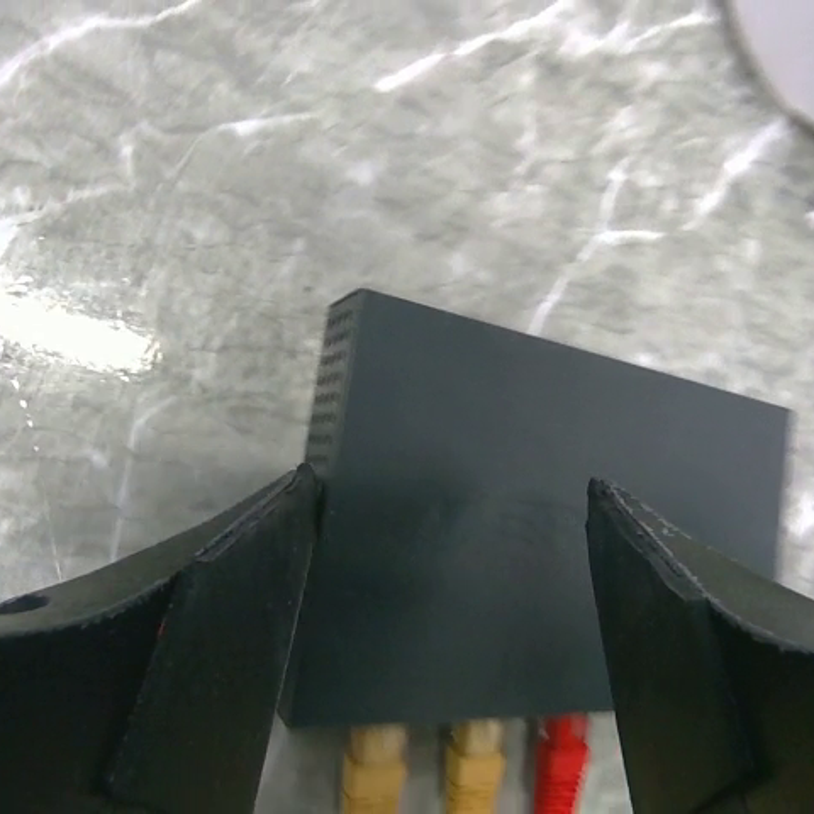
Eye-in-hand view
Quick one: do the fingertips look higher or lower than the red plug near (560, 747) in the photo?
higher
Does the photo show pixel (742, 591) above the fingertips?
no
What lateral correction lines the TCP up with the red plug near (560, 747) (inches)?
1.2 inches right
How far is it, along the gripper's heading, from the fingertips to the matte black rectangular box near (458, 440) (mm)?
17 millimeters
